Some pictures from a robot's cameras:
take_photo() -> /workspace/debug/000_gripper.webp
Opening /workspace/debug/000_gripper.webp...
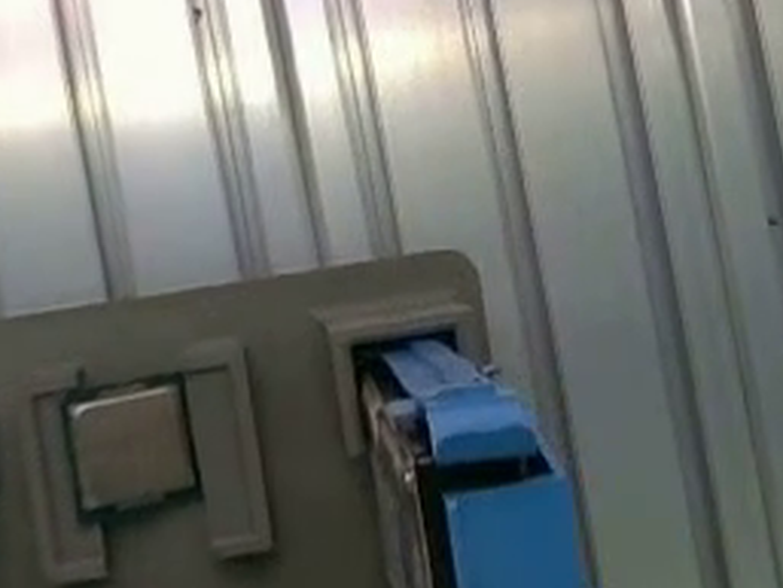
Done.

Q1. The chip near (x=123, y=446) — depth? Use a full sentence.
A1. The picture puts the chip near (x=123, y=446) at a depth of 34.0 centimeters.

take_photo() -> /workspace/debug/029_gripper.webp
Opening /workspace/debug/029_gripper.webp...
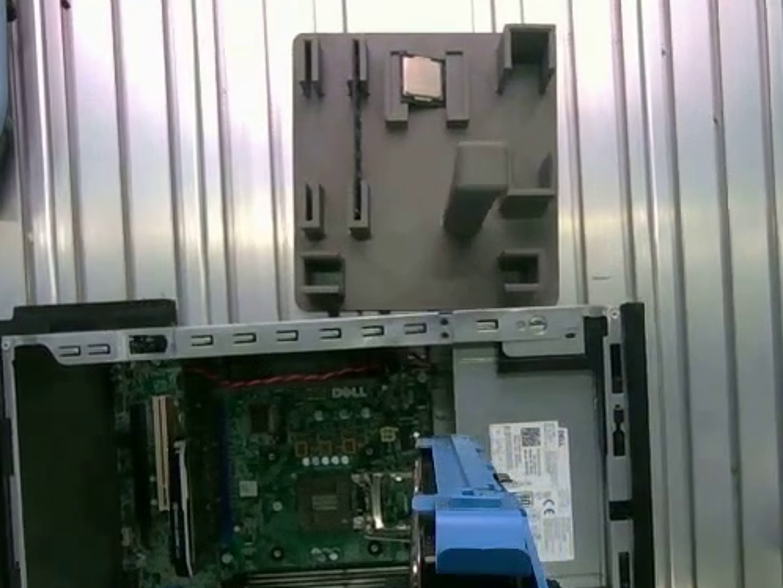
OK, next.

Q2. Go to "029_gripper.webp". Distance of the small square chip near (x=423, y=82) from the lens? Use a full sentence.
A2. The estimated depth of the small square chip near (x=423, y=82) from the camera is 48.1 centimeters.

